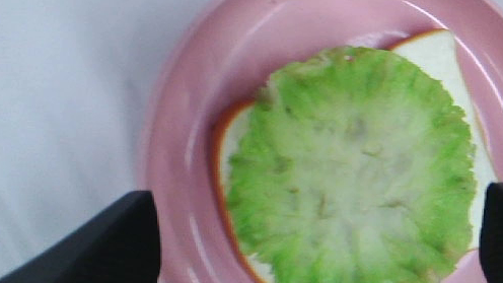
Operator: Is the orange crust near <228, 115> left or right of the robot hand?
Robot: left
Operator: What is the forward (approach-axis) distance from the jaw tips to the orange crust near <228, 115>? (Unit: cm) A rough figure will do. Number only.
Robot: 10
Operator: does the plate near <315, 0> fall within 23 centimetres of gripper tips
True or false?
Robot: True.
